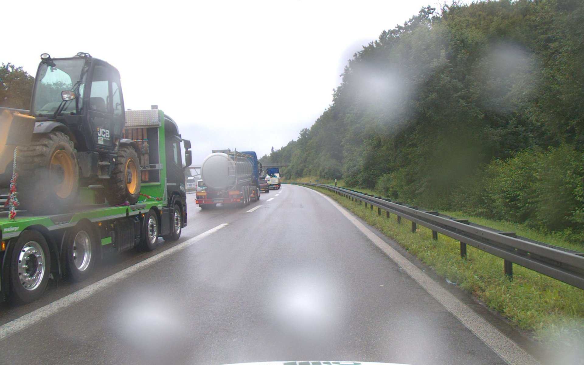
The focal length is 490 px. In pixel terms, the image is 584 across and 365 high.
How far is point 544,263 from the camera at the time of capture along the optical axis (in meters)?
5.47

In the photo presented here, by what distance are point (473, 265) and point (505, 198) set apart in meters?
11.4

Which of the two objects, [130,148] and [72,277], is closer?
[72,277]

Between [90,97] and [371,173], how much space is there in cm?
4996

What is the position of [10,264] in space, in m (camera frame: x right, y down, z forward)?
(-3.12, 0.88, 5.34)

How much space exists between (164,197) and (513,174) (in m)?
12.5

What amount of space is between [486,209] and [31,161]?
55.2 feet

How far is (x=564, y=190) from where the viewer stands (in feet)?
46.4

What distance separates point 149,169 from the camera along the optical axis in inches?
458

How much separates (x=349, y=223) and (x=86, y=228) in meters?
10.4

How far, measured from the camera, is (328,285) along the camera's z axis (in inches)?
278

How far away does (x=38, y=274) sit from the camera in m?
6.18

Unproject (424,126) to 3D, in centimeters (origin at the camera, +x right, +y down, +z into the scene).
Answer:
(768, -306, 2951)

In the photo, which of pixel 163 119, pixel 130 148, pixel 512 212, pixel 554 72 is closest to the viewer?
pixel 130 148

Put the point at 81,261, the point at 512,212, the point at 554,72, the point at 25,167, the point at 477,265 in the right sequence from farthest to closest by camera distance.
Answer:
the point at 512,212
the point at 554,72
the point at 477,265
the point at 81,261
the point at 25,167

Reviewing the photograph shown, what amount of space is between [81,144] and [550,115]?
43.1ft

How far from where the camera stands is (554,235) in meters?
13.5

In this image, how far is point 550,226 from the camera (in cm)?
1634

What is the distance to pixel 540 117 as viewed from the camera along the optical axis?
1450cm

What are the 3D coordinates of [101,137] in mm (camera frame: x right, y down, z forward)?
(-3378, -699, 8495)

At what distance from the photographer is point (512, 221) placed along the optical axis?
1622 centimetres

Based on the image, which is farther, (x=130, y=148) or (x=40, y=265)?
(x=130, y=148)

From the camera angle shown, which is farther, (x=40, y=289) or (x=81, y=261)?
(x=81, y=261)
